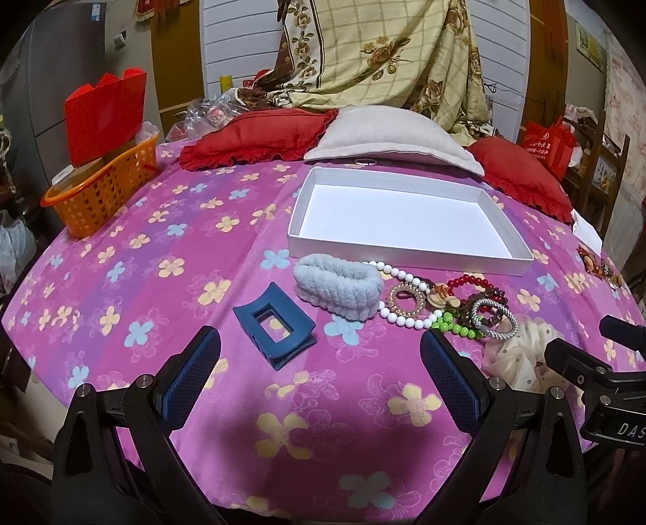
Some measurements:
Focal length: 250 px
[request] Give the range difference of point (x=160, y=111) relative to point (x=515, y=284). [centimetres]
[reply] Estimated 78.4 cm.
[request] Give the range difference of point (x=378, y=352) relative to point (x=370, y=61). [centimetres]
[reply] Estimated -56.0 cm.
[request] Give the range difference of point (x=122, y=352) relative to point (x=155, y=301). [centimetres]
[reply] Estimated -5.3 cm.
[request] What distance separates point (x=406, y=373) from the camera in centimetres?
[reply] Approximately 19.3 cm.
